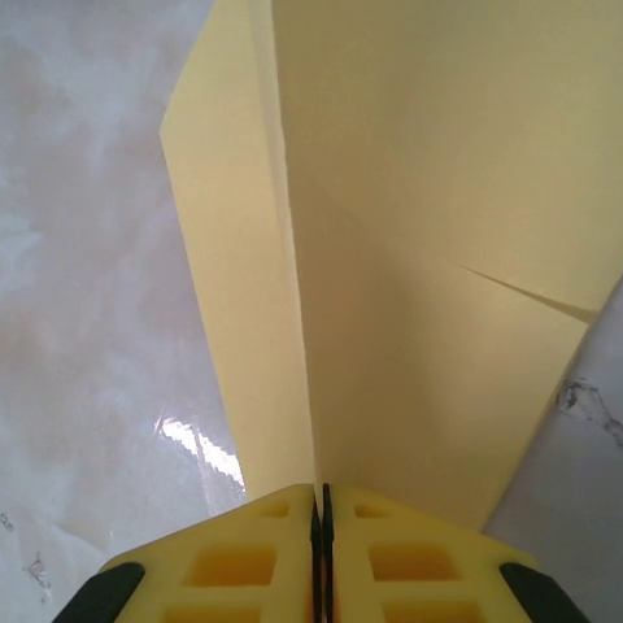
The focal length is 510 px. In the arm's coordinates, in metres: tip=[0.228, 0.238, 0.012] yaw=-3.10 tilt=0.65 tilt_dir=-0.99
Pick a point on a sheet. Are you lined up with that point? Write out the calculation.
Sheet: pixel (426, 260)
Spot straight below the gripper: (330, 506)
Offset right in the image ~ 0.019 m
Offset up in the image ~ 0.045 m
Image right, in the arm's axes = (cos(yaw), sin(yaw)) = (cos(-3.10), sin(-3.10)) = (-0.999, -0.042)
Image up, in the arm's axes = (-sin(yaw), cos(yaw)) = (0.042, -0.999)
Move = offset right * image right + offset up * image up = 0.019 * (-0.999, -0.042) + 0.045 * (0.042, -0.999) = (-0.017, -0.046) m
Goal = tip + move = (0.228, 0.238) + (-0.017, -0.046) = (0.211, 0.192) m
Length of the move = sqrt((-0.017)**2 + (-0.046)**2) = 0.049 m
Lined up (within 0.02 m)? 0.049 >= 0.02, so no
